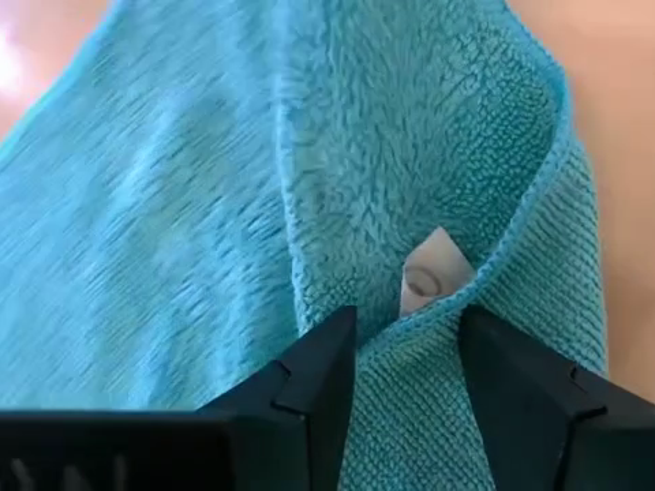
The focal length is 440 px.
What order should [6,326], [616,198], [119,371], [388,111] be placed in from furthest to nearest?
[6,326] > [119,371] > [388,111] > [616,198]

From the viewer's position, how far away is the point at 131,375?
0.503 feet

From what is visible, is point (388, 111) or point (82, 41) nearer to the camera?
point (388, 111)

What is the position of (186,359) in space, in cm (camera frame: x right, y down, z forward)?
(-4.4, 3.6, 14.5)

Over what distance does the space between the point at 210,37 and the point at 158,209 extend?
0.064m

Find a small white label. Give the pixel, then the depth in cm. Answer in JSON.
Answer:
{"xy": [430, 266], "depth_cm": 11.1}

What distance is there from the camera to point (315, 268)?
0.400ft

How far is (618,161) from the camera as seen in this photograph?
0.096 m

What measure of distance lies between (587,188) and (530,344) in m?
0.043

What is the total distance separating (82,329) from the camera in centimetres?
16.6

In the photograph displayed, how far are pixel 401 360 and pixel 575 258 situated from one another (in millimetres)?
47

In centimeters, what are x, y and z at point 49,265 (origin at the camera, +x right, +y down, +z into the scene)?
(-10.5, 0.8, 17.8)

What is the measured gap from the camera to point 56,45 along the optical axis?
0.205 metres

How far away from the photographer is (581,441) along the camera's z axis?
0.055 meters

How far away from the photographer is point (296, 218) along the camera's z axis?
0.414 feet

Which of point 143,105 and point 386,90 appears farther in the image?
point 143,105

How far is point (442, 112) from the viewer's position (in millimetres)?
117
